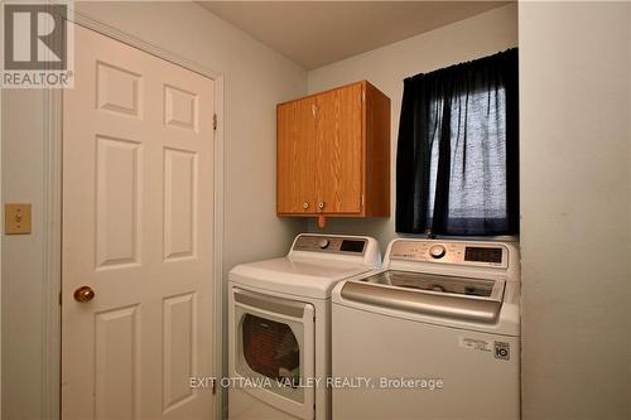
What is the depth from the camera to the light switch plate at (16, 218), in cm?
109.0
